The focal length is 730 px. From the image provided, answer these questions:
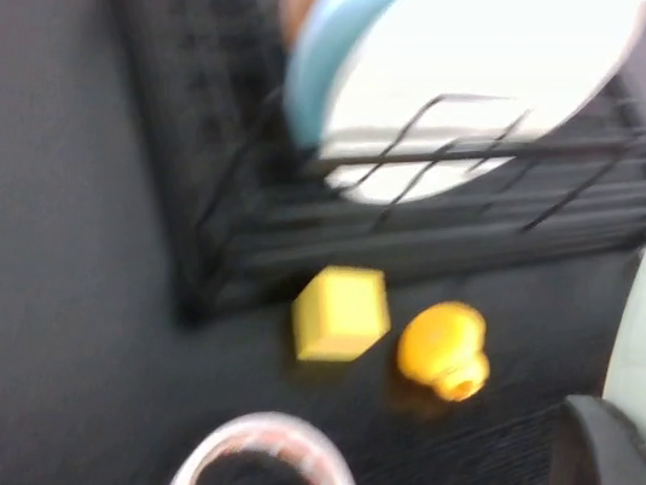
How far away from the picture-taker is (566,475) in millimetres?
102

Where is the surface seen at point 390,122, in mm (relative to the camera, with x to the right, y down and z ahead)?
(38, -66, 410)

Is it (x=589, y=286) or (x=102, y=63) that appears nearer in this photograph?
(x=102, y=63)

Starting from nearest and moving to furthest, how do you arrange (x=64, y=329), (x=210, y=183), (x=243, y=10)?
(x=64, y=329) < (x=210, y=183) < (x=243, y=10)

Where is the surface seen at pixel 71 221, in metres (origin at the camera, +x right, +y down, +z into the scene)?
(-0.132, -0.011, 0.390)

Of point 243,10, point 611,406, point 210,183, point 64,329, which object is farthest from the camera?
point 243,10

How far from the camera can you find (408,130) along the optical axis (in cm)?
40.8

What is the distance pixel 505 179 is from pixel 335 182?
0.155 meters

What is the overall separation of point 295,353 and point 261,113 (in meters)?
0.161

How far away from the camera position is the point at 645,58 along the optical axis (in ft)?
2.434

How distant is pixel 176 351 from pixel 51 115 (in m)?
0.155

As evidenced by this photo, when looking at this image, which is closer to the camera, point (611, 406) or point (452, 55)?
point (611, 406)

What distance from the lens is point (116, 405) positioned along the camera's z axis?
34.8cm

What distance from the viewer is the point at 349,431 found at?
0.392 m

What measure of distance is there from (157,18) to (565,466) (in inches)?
16.66

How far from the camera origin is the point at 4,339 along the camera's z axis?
34.4 centimetres

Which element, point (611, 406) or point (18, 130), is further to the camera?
point (18, 130)

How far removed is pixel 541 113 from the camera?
45.2cm

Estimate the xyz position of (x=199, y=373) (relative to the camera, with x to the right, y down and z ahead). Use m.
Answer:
(-0.063, 0.067, 0.375)

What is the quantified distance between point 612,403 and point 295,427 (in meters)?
0.288

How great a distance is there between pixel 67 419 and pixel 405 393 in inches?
7.29

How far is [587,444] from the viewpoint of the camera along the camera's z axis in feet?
0.305

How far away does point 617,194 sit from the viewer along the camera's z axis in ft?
1.939
